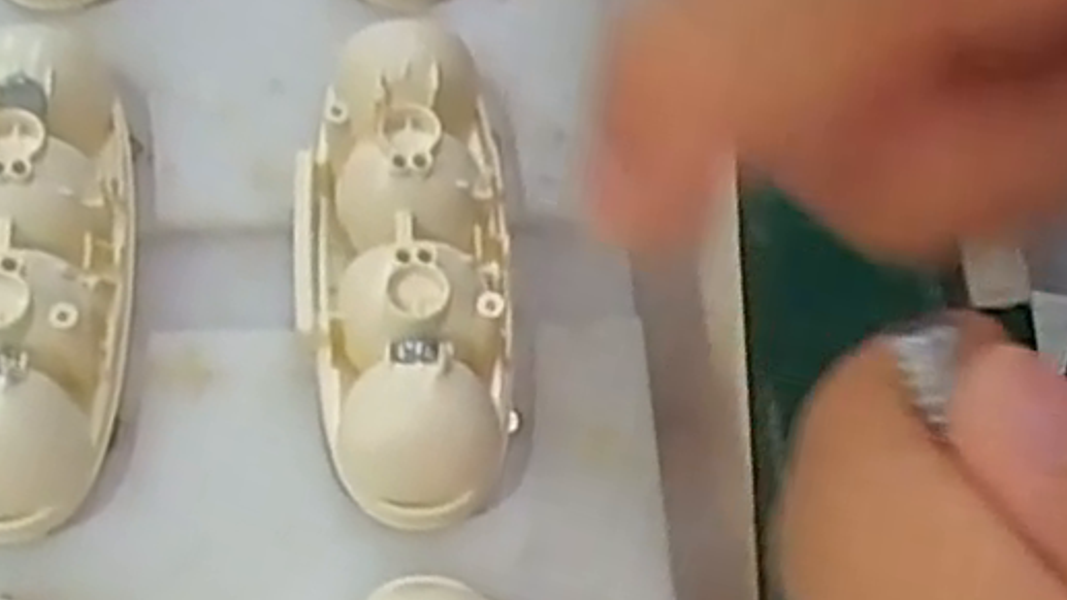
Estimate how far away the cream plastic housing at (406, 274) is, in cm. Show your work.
Edge pixels: (391, 19), (415, 529)
Real size ≈ 6.0 cm
Apparent size = √((415 − 391)² + (529 − 19)²) = 511 px
Focal length ≈ 1380 px
Distance = focal length × real size ÷ apparent size = 1380 × 6.0 ÷ 511 = 16.2 cm
